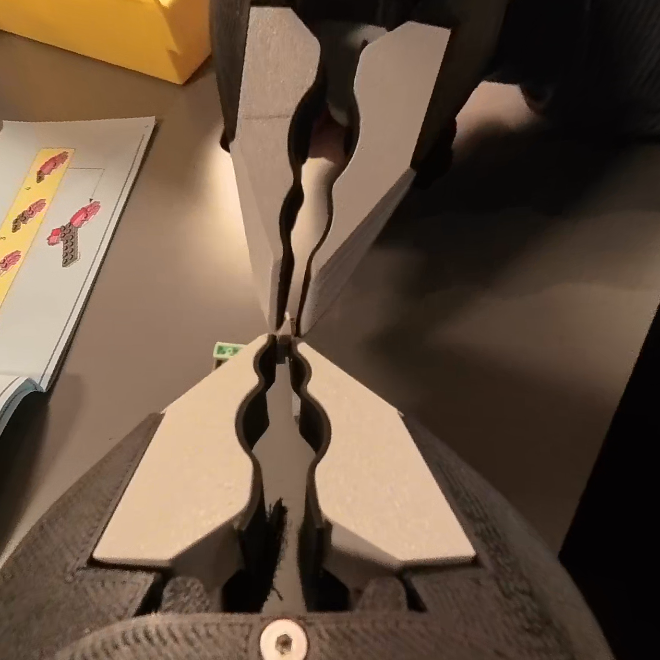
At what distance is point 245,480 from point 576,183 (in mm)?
231

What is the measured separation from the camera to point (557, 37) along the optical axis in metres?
0.208

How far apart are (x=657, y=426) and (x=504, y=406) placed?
188mm

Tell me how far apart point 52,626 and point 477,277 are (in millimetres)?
203

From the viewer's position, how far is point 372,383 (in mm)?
181

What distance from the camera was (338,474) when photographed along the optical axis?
7.7 centimetres

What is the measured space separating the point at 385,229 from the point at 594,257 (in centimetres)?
9.8

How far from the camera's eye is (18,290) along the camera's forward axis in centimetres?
21.6

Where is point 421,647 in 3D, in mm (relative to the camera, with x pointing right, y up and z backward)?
(12, -41, -46)

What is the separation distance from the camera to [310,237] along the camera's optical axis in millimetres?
222

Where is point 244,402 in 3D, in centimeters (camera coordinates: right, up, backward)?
(-2.3, -1.9, -9.6)

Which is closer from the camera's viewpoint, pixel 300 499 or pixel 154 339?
pixel 300 499

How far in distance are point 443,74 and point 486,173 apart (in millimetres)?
110

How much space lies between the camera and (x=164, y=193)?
0.245 meters

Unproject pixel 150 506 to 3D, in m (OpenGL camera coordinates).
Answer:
(-0.034, -0.033, -0.065)

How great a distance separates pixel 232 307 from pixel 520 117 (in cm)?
19.6

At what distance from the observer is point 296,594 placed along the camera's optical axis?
0.461 ft

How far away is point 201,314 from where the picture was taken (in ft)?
0.665

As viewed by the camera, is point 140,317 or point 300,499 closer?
point 300,499

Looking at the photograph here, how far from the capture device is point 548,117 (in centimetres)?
24.4
